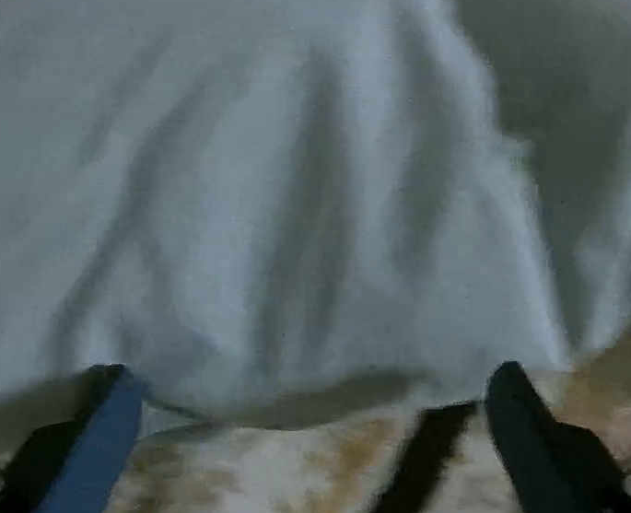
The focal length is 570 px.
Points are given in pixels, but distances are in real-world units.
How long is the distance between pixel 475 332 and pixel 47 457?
0.09 meters

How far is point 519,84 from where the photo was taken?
0.420ft

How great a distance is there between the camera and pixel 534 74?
0.13 meters

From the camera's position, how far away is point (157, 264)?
0.361 ft

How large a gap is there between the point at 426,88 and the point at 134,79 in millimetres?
65

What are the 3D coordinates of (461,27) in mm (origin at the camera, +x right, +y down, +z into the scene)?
(39, -60, 138)

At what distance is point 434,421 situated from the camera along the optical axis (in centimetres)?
17.2

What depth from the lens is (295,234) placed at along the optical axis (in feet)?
0.38

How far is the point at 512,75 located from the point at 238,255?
79mm

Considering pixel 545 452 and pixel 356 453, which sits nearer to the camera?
pixel 545 452

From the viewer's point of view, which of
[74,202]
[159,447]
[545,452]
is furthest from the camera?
[159,447]

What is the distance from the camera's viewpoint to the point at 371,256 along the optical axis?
0.12 m

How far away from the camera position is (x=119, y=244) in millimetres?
109

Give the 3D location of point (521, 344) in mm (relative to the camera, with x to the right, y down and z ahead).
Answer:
(48, 21, 127)

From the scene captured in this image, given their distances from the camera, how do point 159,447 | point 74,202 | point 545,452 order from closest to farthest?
point 545,452
point 74,202
point 159,447

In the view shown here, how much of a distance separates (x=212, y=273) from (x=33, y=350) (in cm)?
4.1

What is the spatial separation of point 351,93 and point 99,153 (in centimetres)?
5.5

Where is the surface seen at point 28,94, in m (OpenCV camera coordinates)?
(-0.062, -0.034, 0.108)

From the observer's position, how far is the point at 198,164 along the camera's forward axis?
112 mm

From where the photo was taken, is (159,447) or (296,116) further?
(159,447)

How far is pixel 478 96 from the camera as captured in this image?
126mm

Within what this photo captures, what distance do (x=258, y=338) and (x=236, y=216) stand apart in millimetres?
25

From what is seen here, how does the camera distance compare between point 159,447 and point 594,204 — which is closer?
point 594,204
